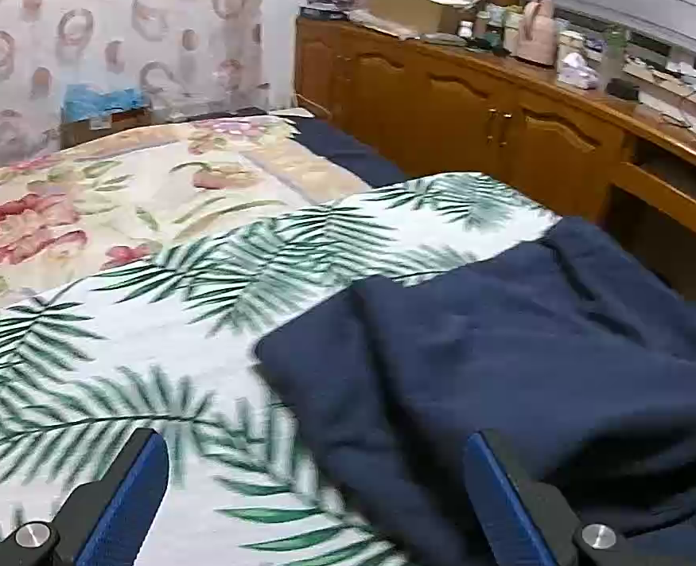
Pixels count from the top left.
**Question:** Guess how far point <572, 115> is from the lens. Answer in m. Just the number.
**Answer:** 1.174

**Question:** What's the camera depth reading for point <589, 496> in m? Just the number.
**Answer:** 0.163

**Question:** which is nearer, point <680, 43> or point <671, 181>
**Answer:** point <671, 181>

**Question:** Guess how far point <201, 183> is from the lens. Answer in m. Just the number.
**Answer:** 0.995

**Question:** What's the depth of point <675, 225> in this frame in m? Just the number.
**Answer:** 1.212

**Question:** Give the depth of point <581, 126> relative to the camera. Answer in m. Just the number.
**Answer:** 1.164

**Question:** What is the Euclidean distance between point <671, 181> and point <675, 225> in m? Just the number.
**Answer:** 0.273

